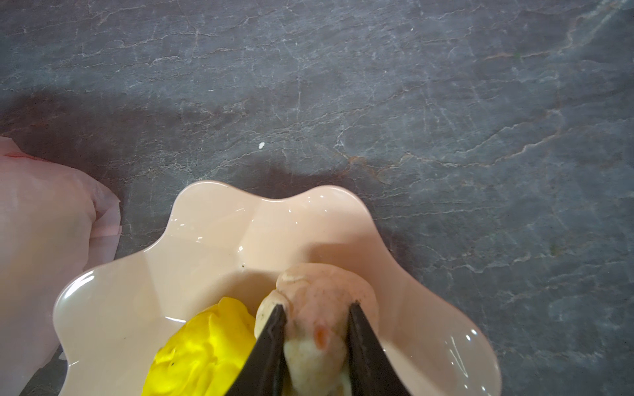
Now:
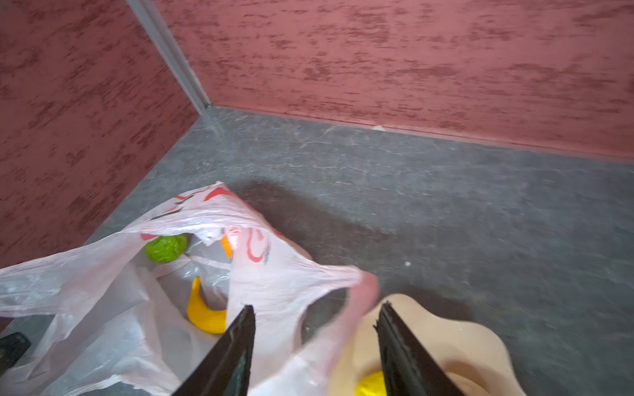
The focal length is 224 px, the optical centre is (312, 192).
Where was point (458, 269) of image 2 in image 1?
[330, 130]
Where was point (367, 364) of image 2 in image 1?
[188, 311]
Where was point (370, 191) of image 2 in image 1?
[206, 59]
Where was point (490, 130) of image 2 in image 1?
out of view
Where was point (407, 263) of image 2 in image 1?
[261, 145]
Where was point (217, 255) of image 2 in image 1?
out of view
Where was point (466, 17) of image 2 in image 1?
out of view
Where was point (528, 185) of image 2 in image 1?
out of view
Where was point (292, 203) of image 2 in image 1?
[86, 112]
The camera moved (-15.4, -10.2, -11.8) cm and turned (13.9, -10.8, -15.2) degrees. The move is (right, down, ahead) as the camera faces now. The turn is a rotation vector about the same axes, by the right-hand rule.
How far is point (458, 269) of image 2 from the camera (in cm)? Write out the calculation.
In image 1: (330, 130)
Lens distortion: small
Without the rotation = (330, 130) rotated by (-13.9, 10.8, 15.2) degrees = (381, 197)
Shift in x = 381 - 458 = -77 px
Pixels from centre = 381 - 312 = 69 px
Depth = (focal length * move right - pixels from centre * move ahead) / shift = (224 * (-15.4) - 69 * (-11.8)) / (-77) = (-3449.6 - (-814.2)) / (-77) = -2635.4 / (-77) = 34.2 cm
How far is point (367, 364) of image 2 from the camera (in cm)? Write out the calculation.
In image 1: (188, 311)
Lens distortion: small, but non-square pixels can throw off triangulation
Depth by eye ~ 28.0 cm
